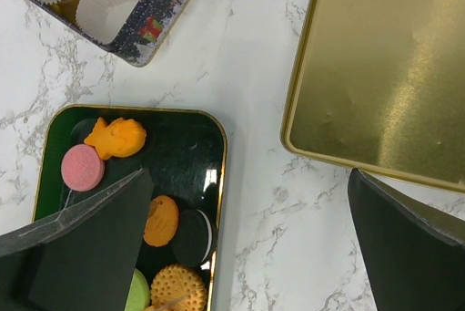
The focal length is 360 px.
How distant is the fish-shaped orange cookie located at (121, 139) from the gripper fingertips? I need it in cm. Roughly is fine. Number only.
20
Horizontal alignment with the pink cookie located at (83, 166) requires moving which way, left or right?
left
